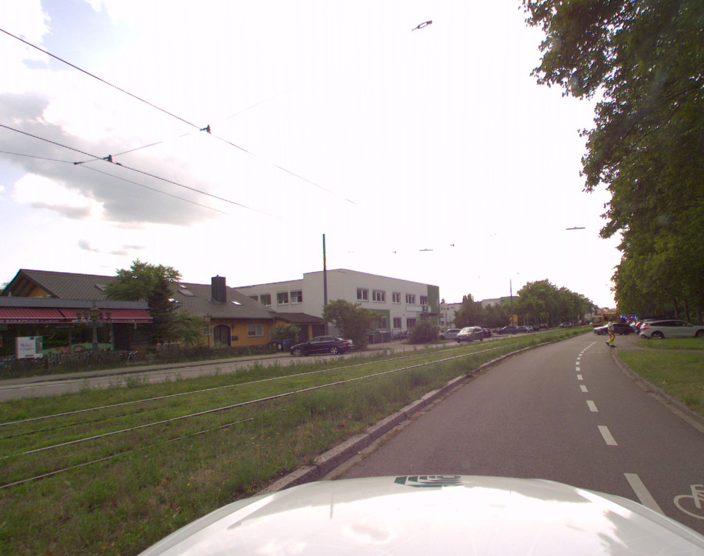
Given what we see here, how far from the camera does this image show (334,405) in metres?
6.77

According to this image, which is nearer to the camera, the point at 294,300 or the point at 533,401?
the point at 533,401

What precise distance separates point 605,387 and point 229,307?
1564 inches

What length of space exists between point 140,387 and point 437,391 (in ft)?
29.1

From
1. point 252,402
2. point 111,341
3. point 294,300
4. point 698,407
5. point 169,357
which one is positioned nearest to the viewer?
point 698,407

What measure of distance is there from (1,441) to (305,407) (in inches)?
182

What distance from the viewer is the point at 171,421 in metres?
7.53

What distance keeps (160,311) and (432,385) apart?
90.1 ft

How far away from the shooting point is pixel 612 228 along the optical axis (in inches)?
620

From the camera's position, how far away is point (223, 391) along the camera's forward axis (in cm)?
1140

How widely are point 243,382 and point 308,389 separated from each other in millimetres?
3526

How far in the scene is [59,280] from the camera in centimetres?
3758

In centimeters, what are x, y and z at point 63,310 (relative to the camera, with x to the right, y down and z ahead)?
(-1683, 209, 2772)

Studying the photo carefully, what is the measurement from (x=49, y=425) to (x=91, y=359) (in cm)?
1868

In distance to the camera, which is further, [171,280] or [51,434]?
[171,280]

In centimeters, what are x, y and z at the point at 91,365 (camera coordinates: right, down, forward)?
(-1396, 490, 2479)

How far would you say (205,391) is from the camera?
11.7 m

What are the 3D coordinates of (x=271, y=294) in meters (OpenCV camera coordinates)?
(-10.47, 2.43, 58.56)

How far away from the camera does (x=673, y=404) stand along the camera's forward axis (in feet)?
20.5

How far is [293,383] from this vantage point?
38.9 ft

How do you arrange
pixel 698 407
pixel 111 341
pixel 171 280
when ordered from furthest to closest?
pixel 171 280 → pixel 111 341 → pixel 698 407

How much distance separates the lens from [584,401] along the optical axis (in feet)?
22.7

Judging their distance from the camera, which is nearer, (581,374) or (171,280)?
(581,374)
